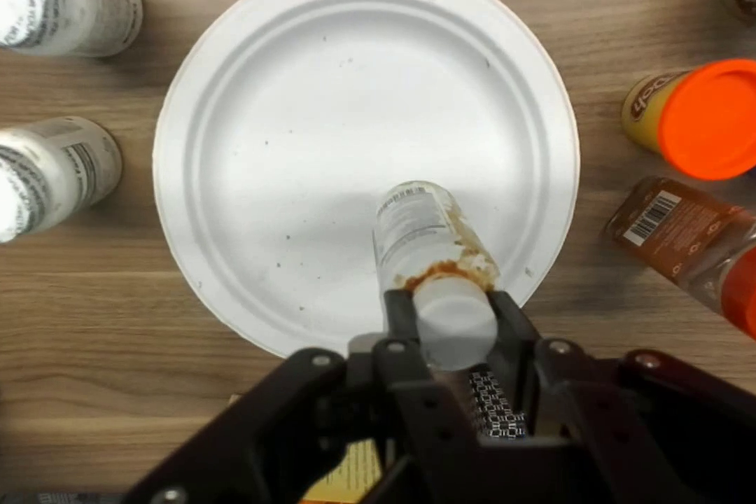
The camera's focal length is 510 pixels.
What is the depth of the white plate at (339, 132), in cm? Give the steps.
Actual size ≈ 21.6 cm
Edge pixels: (153, 178), (579, 178)
Apparent size = 579 - 153 = 426 px
Distance from the camera = focal length × actual size / apparent size = 510 × 21.6 / 426 = 25.9 cm
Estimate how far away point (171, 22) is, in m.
0.26
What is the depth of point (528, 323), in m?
0.14
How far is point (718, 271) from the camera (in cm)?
21.1
